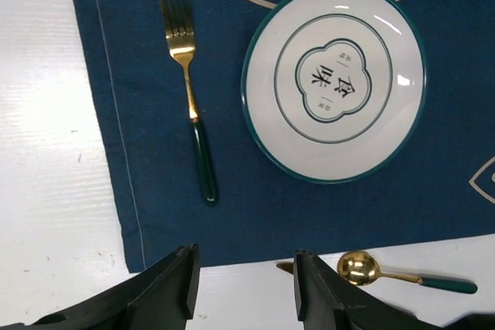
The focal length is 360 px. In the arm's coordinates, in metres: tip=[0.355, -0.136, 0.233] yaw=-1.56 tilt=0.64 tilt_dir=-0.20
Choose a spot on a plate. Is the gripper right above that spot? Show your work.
Plate: at (334, 85)
Where the gripper would land: (221, 178)
Gap right in the image ≈ 0.109 m
Gap up in the image ≈ 0.090 m
Image right, in the arm's axes = (cos(yaw), sin(yaw)) = (cos(-1.56), sin(-1.56)) = (0.011, -1.000)
Image up, in the arm's axes = (-sin(yaw), cos(yaw)) = (1.000, 0.011)
Move = gap right × image right + gap up × image up = 0.109 × (0.011, -1.000) + 0.090 × (1.000, 0.011) = (0.091, -0.108) m
New position = tip + move = (0.355, -0.136) + (0.091, -0.108) = (0.446, -0.244) m
Distance to move = √(0.091² + (-0.108)²) = 0.141 m
Lined up (within 0.02 m)? 0.141 ≥ 0.02, so no
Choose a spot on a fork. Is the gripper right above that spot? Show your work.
Fork: at (189, 87)
Where the gripper would land: (221, 178)
Gap right in the image ≈ -0.028 m
Gap up in the image ≈ 0.085 m
Image right, in the arm's axes = (cos(yaw), sin(yaw)) = (cos(-1.56), sin(-1.56)) = (0.011, -1.000)
Image up, in the arm's axes = (-sin(yaw), cos(yaw)) = (1.000, 0.011)
Move = gap right × image right + gap up × image up = -0.028 × (0.011, -1.000) + 0.085 × (1.000, 0.011) = (0.085, 0.029) m
New position = tip + move = (0.355, -0.136) + (0.085, 0.029) = (0.440, -0.107) m
Distance to move = √(0.085² + 0.029²) = 0.090 m
Lined up (within 0.02 m)? 0.090 ≥ 0.02, so no
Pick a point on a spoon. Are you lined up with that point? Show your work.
Spoon: at (359, 268)
Where the gripper would land: (221, 178)
Gap right in the image ≈ 0.154 m
Gap up in the image ≈ -0.106 m
Image right, in the arm's axes = (cos(yaw), sin(yaw)) = (cos(-1.56), sin(-1.56)) = (0.011, -1.000)
Image up, in the arm's axes = (-sin(yaw), cos(yaw)) = (1.000, 0.011)
Move = gap right × image right + gap up × image up = 0.154 × (0.011, -1.000) + (-0.106) × (1.000, 0.011) = (-0.104, -0.155) m
New position = tip + move = (0.355, -0.136) + (-0.104, -0.155) = (0.251, -0.291) m
Distance to move = √((-0.104)² + (-0.155)²) = 0.187 m
Lined up (within 0.02 m)? 0.187 ≥ 0.02, so no
